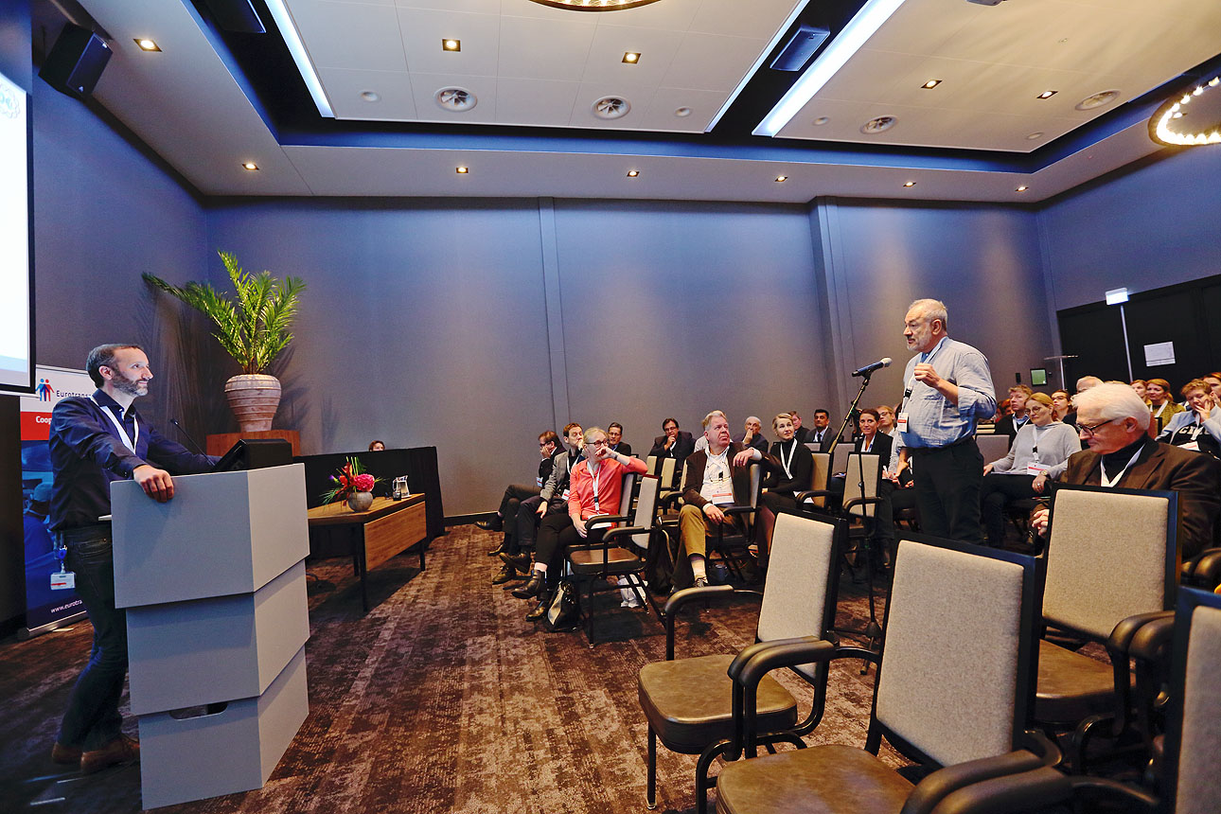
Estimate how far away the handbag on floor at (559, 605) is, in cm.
358.8
